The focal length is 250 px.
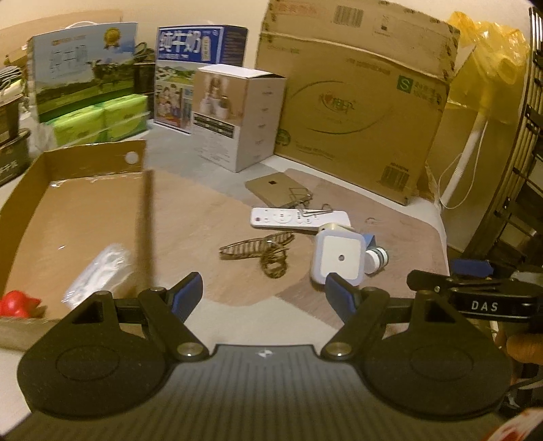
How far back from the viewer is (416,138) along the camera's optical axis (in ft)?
1.334

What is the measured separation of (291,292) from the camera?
28.1cm

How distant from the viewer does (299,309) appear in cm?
26.4

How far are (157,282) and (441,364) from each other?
27.0 centimetres

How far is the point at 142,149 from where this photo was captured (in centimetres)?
39.7

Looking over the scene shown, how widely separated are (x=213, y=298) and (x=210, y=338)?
0.156 feet

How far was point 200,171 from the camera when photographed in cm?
45.9

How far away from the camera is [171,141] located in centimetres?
54.8

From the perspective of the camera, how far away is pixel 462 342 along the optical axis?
0.163 feet

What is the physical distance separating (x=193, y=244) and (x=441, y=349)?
0.300 metres

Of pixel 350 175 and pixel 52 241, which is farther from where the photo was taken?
pixel 350 175

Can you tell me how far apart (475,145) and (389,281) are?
30.42 inches

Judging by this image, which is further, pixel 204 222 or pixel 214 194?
pixel 214 194

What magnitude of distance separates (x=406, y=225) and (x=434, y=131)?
19.1cm

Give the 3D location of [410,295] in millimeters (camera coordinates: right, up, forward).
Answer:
(199, -111, 297)

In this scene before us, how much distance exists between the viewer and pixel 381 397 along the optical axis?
40mm

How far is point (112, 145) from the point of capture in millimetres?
370

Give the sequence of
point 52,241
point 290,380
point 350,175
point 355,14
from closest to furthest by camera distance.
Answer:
point 290,380 < point 52,241 < point 355,14 < point 350,175

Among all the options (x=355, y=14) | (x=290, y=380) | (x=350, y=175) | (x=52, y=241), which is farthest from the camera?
(x=350, y=175)

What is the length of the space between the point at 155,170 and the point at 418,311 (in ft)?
1.521

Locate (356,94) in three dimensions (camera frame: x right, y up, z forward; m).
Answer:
(0.173, 0.229, 0.421)

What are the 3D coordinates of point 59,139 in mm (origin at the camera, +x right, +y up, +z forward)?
(-412, 152, 366)
